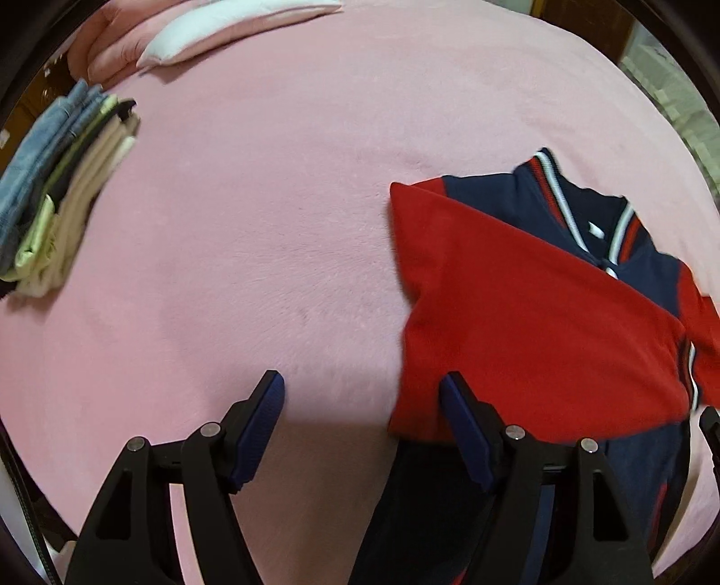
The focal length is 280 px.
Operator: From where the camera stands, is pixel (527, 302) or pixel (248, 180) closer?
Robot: pixel (527, 302)
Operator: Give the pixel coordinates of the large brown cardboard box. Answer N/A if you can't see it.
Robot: N/A
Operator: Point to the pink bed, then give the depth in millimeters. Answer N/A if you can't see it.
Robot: (279, 216), 161 mm
